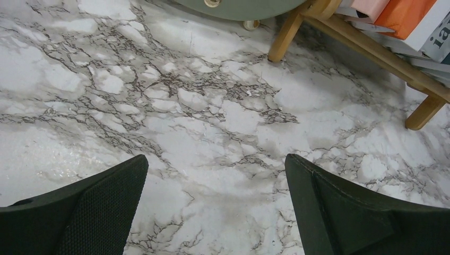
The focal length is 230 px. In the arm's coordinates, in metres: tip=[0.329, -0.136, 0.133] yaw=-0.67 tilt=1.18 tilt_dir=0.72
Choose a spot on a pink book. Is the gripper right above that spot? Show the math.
Pink book: pixel (361, 14)
Spot straight below the gripper: (174, 172)
Error right in the image ≈ 0.157 m
Error up in the image ≈ 0.159 m
Image right, in the arm's axes = (cos(yaw), sin(yaw)) = (cos(-0.67), sin(-0.67)) = (0.784, -0.621)
Image up, in the arm's axes = (-sin(yaw), cos(yaw)) = (0.621, 0.784)
Move = error right · image right + error up · image up = 0.157 · (0.784, -0.621) + 0.159 · (0.621, 0.784) = (0.222, 0.027) m
Goal = tip + move = (0.329, -0.136) + (0.222, 0.027) = (0.551, -0.109) m
Distance to move = √(0.222² + 0.027²) = 0.224 m
Lined up (within 0.02 m)? 0.224 ≥ 0.02, so no
